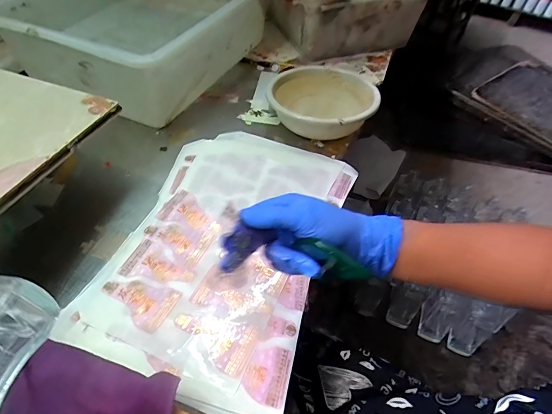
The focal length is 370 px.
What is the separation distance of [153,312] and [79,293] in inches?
3.83

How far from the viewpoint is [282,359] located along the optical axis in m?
0.388

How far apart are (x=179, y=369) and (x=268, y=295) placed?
123 mm

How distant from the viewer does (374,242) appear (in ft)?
1.118

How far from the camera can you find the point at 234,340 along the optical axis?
1.319ft

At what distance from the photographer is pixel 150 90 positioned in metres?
0.577

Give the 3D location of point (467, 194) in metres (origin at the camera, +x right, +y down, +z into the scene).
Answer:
(0.549, -0.036, 1.055)

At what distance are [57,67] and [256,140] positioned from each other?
0.347 m

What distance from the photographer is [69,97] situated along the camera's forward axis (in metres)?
0.485

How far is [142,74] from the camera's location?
53.9 cm

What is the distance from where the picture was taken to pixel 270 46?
2.880 ft

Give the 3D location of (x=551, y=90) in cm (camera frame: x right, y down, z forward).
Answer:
(135.1, -57.3, 180.8)

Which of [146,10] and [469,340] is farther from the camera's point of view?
[469,340]

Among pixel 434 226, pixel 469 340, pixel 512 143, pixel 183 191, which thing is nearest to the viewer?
pixel 434 226

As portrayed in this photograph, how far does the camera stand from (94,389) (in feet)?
1.059

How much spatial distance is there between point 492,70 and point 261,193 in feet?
6.154

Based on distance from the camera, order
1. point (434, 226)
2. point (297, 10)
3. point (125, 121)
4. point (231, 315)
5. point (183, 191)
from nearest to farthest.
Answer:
1. point (434, 226)
2. point (231, 315)
3. point (183, 191)
4. point (125, 121)
5. point (297, 10)

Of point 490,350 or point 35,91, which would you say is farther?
point 490,350

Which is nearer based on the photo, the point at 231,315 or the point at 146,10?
the point at 231,315

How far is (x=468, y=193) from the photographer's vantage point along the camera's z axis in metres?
1.056

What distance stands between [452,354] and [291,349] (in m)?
0.698

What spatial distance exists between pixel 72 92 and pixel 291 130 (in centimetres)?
33.4

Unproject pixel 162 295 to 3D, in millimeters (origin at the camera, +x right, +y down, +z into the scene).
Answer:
(-134, 105, 438)
